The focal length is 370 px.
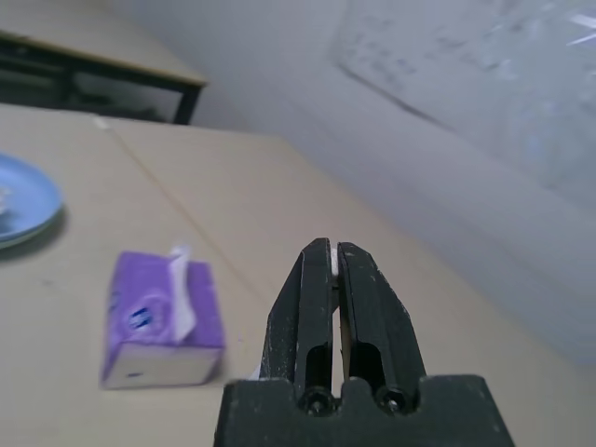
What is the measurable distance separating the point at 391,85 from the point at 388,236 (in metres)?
0.736

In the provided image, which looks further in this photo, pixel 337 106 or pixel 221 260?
pixel 337 106

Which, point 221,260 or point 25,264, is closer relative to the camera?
point 25,264

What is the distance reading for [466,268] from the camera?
135.4cm

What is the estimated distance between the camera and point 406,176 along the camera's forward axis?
1.439 m

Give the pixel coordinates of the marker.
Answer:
(335, 262)

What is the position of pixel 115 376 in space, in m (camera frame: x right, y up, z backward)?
(-0.154, -0.135, -0.315)

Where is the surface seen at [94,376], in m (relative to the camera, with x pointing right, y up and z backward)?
(-0.179, -0.140, -0.327)

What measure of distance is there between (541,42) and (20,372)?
1435 mm

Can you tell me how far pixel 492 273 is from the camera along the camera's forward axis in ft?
4.269

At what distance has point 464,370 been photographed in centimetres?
60.3

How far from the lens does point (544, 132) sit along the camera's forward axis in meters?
1.135

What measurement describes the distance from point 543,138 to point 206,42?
170.7 centimetres

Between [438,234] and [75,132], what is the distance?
1.218 meters

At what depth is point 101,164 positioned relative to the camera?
613mm

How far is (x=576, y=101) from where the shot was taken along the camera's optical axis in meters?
1.077

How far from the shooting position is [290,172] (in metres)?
1.007

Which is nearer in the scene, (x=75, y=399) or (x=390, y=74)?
(x=75, y=399)
